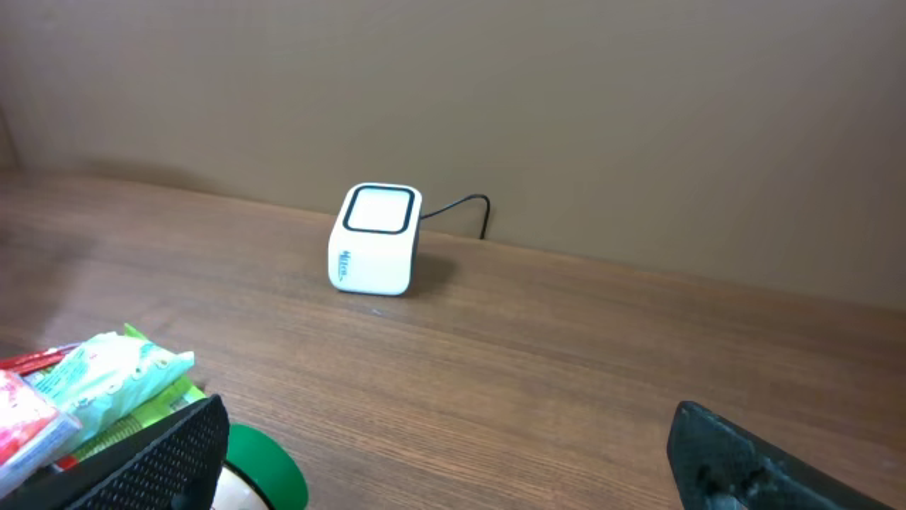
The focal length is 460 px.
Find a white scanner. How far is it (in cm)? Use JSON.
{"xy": [373, 245], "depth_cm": 47.9}
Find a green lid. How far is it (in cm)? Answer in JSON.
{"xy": [259, 459], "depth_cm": 22.9}
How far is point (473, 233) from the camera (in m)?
0.653
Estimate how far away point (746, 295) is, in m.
0.548
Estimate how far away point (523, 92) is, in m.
0.555
